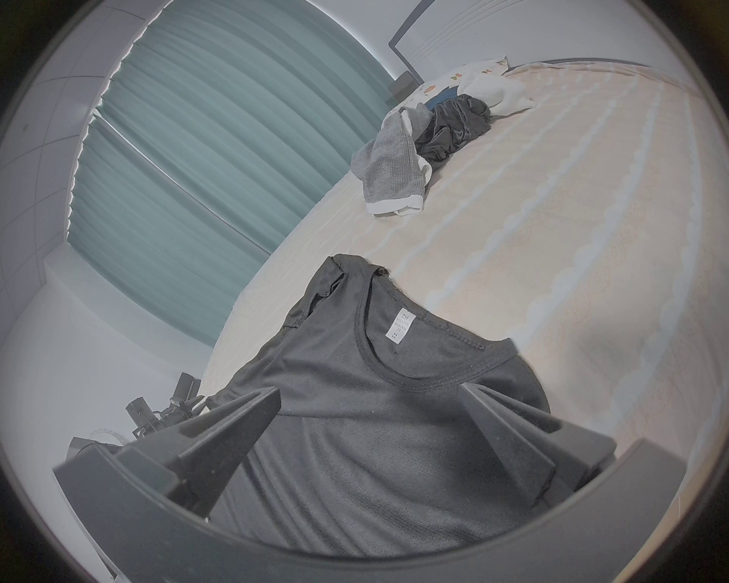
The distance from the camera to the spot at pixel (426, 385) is 5.2 in.
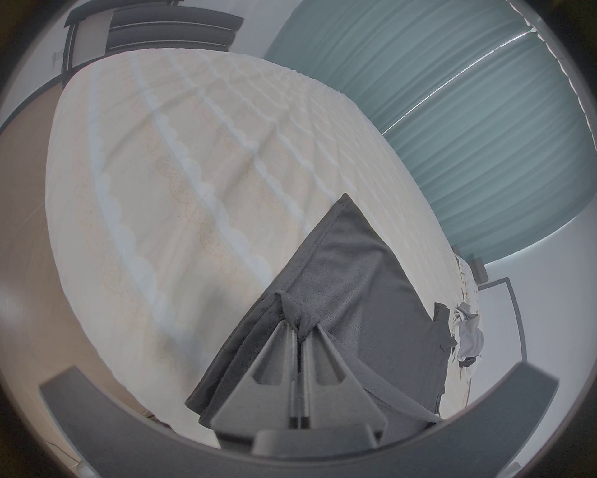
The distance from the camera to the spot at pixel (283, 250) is 6.0 in.
